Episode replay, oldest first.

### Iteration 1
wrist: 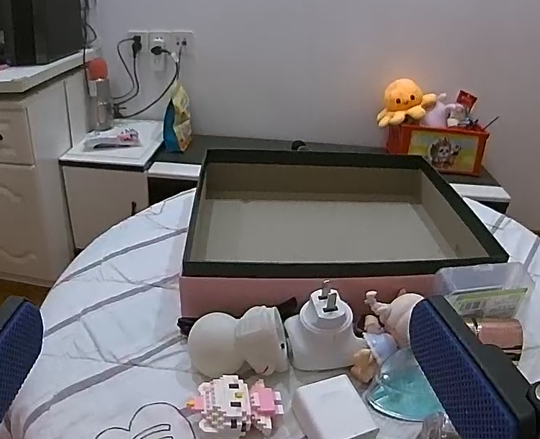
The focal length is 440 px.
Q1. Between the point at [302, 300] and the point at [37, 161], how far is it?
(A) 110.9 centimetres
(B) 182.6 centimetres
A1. (A) 110.9 centimetres

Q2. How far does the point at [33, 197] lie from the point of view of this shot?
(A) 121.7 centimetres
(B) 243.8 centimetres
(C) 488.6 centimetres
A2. (A) 121.7 centimetres


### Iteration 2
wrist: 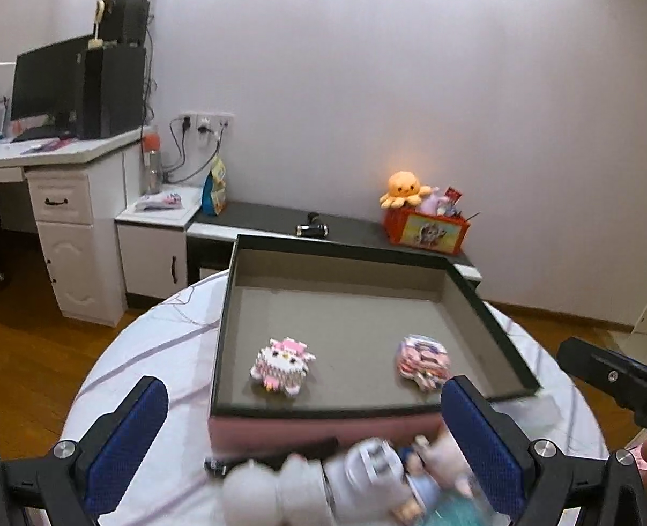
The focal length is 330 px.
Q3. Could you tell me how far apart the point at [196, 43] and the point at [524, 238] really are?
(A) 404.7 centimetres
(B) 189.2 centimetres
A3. (B) 189.2 centimetres

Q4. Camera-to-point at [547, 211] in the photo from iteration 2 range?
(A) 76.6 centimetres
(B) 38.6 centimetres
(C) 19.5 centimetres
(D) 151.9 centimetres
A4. (D) 151.9 centimetres

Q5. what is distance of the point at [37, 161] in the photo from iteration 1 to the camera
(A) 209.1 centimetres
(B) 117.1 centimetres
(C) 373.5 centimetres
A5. (B) 117.1 centimetres


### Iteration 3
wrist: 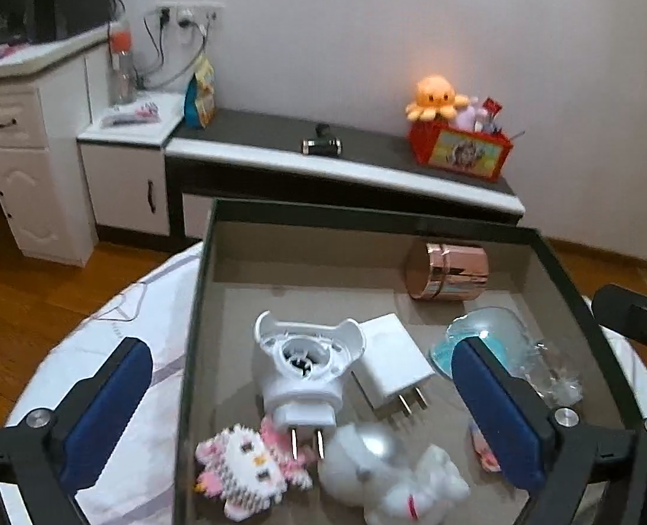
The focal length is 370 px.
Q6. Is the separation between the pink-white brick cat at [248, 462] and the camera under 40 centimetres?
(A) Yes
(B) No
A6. (A) Yes

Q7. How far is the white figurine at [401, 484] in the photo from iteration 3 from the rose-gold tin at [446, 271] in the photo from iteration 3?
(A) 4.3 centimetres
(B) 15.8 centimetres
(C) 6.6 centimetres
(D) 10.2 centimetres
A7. (B) 15.8 centimetres


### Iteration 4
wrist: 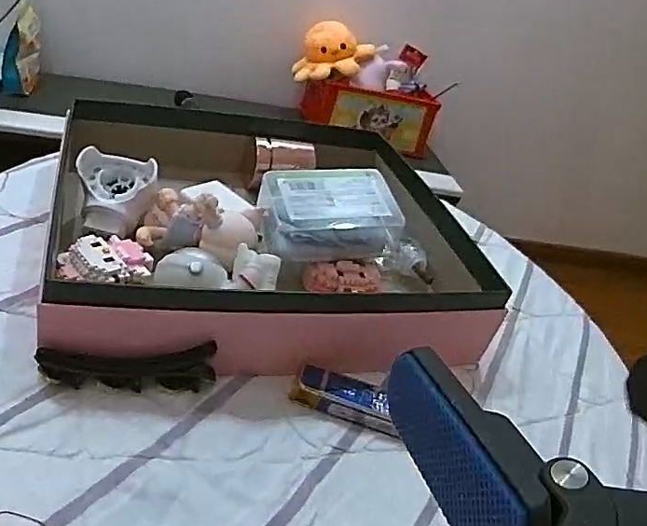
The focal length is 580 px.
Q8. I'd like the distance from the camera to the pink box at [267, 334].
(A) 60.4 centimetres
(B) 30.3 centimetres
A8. (B) 30.3 centimetres


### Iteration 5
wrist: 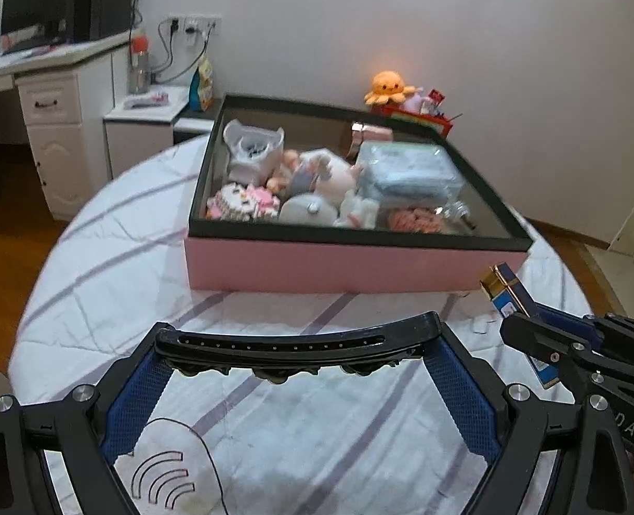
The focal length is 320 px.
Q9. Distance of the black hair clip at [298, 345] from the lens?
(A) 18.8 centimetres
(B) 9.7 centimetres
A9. (B) 9.7 centimetres

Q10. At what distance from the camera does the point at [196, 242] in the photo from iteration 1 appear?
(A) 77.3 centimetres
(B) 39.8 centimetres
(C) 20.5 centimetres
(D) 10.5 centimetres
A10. (B) 39.8 centimetres

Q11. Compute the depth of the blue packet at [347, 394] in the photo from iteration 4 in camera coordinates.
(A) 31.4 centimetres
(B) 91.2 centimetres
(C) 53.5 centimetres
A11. (A) 31.4 centimetres


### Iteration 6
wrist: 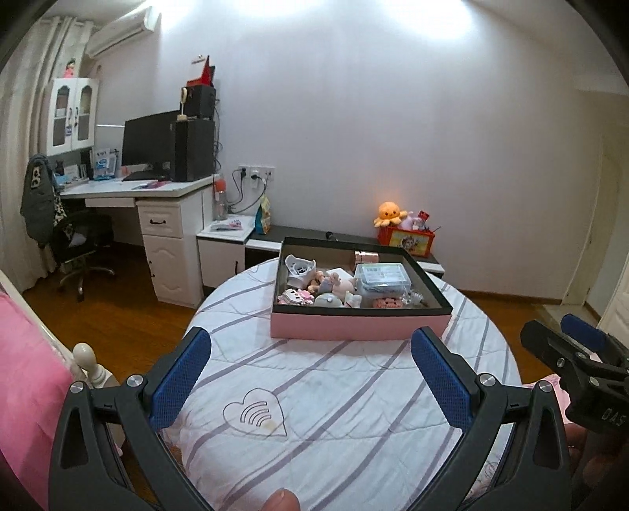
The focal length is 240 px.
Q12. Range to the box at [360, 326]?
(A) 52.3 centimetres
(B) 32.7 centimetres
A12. (B) 32.7 centimetres

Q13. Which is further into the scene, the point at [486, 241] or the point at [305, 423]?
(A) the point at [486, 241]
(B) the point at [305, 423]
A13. (A) the point at [486, 241]

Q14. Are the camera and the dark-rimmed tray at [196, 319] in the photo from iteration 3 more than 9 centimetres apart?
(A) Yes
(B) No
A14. (A) Yes

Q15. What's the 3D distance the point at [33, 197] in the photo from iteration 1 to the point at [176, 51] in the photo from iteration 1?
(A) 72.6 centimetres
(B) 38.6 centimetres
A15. (A) 72.6 centimetres

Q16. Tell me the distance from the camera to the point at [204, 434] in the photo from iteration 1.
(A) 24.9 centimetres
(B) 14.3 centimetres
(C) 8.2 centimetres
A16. (A) 24.9 centimetres

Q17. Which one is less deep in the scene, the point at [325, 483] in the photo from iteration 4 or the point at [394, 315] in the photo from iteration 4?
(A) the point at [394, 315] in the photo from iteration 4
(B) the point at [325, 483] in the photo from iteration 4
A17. (B) the point at [325, 483] in the photo from iteration 4

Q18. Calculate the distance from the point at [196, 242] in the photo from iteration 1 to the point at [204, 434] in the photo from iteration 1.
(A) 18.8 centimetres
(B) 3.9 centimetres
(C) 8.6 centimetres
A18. (A) 18.8 centimetres

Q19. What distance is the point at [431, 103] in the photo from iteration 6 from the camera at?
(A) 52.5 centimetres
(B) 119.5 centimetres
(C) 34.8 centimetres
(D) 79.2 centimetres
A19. (B) 119.5 centimetres

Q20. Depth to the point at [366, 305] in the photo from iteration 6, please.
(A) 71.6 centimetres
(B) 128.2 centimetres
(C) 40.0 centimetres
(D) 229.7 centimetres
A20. (C) 40.0 centimetres

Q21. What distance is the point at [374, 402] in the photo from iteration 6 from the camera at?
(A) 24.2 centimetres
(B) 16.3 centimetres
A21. (A) 24.2 centimetres

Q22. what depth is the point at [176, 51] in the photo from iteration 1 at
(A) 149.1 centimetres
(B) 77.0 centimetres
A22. (A) 149.1 centimetres

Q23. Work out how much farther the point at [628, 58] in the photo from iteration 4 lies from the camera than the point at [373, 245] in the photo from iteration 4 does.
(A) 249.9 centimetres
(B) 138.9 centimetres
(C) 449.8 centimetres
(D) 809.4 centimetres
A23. (B) 138.9 centimetres

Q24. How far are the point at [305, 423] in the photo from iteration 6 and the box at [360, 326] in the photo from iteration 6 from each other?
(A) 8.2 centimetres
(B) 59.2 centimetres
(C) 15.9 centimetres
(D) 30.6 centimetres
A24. (C) 15.9 centimetres

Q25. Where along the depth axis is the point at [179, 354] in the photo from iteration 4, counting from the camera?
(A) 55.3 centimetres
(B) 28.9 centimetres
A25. (B) 28.9 centimetres

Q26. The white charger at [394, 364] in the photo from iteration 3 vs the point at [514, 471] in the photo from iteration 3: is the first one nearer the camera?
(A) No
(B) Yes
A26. (A) No

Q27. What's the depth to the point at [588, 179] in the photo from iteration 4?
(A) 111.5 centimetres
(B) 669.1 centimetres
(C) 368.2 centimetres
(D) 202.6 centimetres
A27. (D) 202.6 centimetres

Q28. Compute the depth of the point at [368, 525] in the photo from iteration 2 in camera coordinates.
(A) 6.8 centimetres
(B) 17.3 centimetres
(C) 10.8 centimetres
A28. (B) 17.3 centimetres

